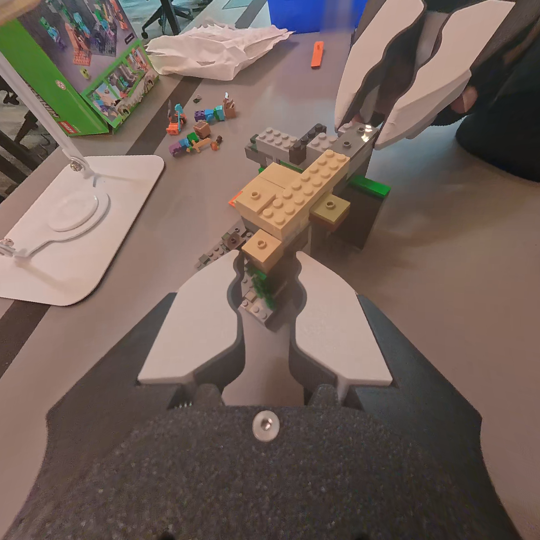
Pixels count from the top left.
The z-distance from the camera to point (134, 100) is 0.40 m.
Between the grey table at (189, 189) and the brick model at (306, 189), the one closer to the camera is the brick model.
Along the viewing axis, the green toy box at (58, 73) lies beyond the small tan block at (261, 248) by 0.18 m.
